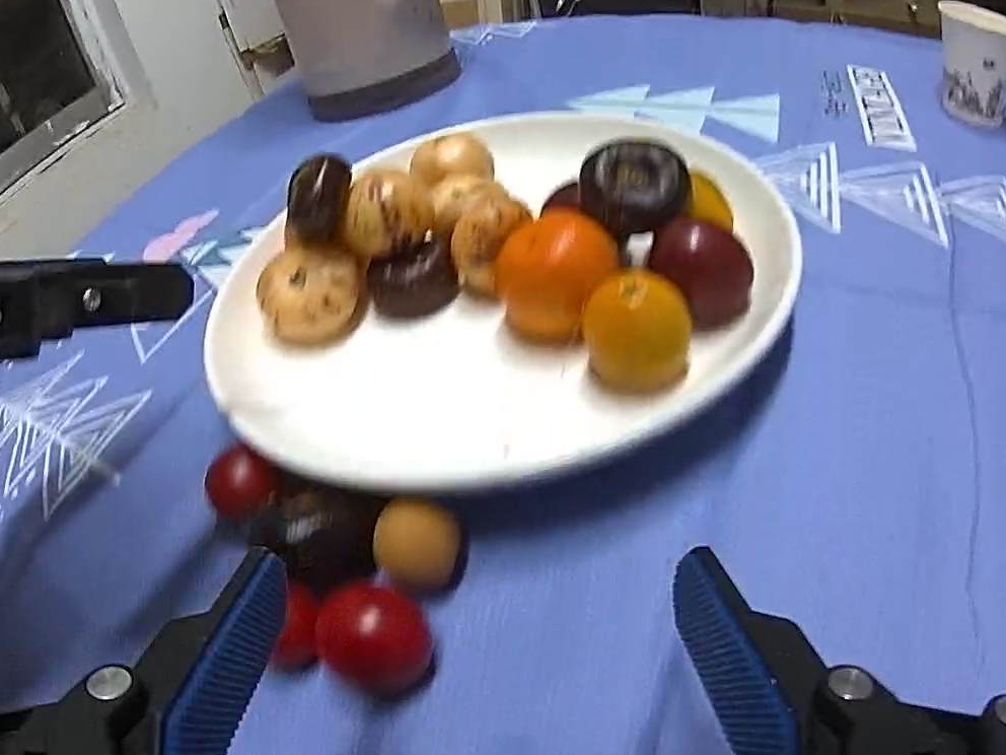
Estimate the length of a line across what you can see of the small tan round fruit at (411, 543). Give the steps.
Real size ≈ 2.7 cm
Endpoints: (375, 530), (460, 562)
Size in the image = √((460 - 375)² + (562 - 530)²) = 91 px
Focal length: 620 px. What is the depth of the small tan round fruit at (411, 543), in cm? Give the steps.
Depth = focal length · real size / size in the image = 620 · 2.7 / 91 = 18.4 cm
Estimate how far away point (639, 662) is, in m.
0.15
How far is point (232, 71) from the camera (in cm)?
139.3
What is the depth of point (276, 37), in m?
1.45
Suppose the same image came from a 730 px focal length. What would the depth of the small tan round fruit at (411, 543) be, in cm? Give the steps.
Depth = focal length · real size / size in the image = 730 · 2.7 / 91 = 21.7 cm
